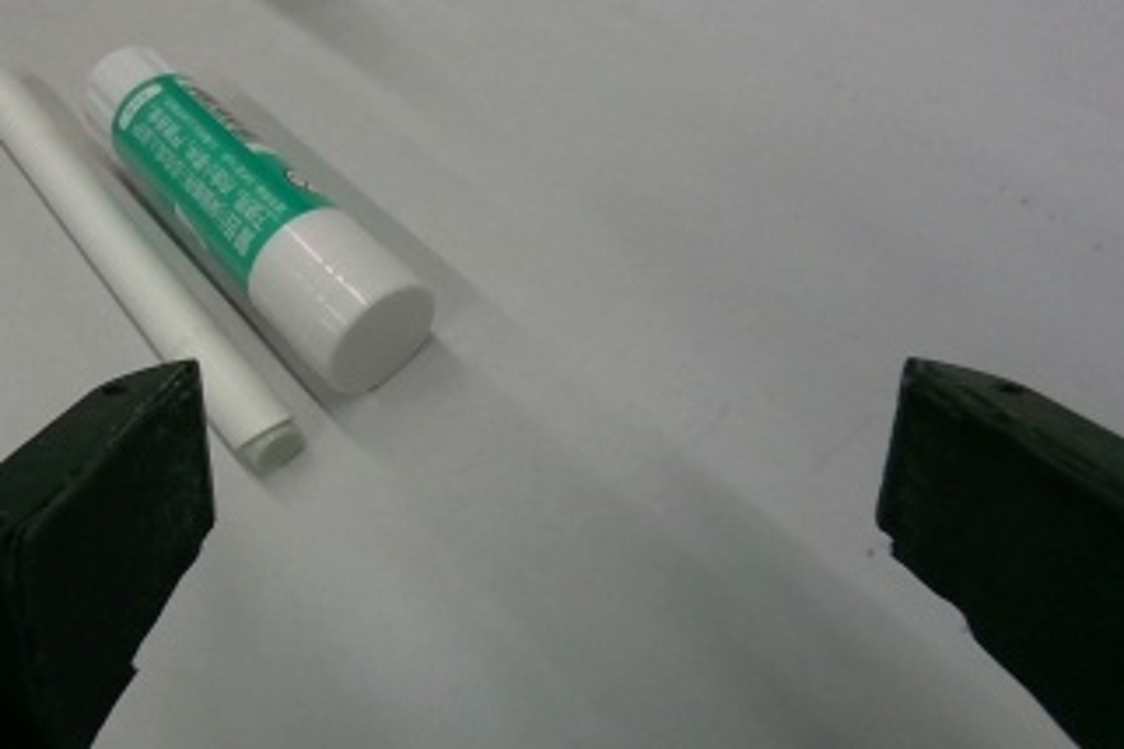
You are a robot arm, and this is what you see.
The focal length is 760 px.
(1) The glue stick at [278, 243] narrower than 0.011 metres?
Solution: no
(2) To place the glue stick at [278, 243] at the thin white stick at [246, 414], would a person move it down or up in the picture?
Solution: down
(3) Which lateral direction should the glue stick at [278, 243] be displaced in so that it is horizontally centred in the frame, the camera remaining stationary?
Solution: right
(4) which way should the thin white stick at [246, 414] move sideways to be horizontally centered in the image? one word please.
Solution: right
